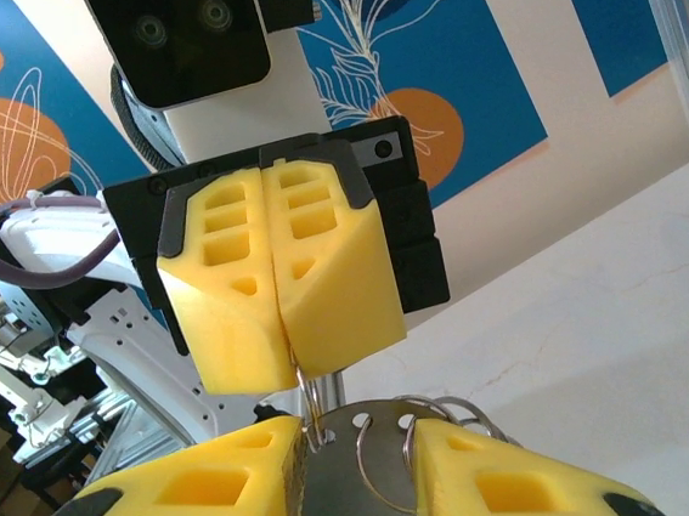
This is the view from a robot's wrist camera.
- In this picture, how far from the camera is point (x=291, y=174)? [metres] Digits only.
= 0.127
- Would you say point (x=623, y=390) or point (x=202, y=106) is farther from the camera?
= point (x=623, y=390)
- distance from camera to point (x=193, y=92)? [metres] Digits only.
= 0.143
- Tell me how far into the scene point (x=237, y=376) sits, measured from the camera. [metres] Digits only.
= 0.096
